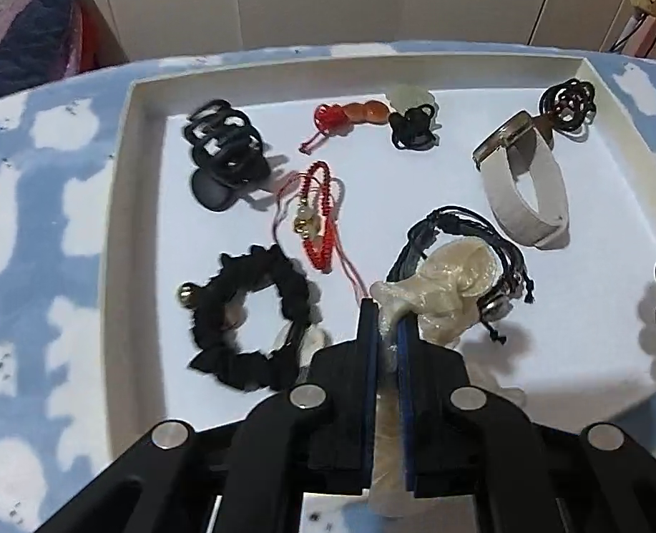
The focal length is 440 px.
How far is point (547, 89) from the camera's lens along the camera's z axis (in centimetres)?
28.0

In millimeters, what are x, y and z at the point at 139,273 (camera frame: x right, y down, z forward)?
(-100, 6, 221)

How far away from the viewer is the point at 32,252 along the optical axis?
0.23 m

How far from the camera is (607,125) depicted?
0.877ft

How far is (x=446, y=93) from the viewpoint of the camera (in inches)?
11.29

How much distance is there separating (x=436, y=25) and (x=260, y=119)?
968 millimetres

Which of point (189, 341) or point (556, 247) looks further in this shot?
point (556, 247)

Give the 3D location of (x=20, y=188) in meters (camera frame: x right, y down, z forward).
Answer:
(-0.213, -0.043, 0.246)

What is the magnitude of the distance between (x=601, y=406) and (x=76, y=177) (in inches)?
13.35

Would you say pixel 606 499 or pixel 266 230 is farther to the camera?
pixel 266 230

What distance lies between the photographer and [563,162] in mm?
266

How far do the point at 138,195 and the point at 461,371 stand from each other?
21.1cm

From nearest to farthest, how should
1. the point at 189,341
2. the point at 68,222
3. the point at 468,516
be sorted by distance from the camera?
the point at 468,516
the point at 189,341
the point at 68,222

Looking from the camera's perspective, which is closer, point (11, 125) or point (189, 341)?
point (189, 341)

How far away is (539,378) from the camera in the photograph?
0.20 meters

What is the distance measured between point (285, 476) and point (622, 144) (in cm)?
31.3

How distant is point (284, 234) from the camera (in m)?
0.24

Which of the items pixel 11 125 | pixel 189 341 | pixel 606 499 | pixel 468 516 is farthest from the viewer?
pixel 11 125

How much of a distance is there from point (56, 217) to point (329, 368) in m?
0.23

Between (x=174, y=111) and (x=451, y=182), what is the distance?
0.18m

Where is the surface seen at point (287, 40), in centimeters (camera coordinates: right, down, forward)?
(-11.7, -56.4, 101.2)

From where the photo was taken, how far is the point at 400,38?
1.05 meters

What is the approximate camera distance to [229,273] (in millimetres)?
211
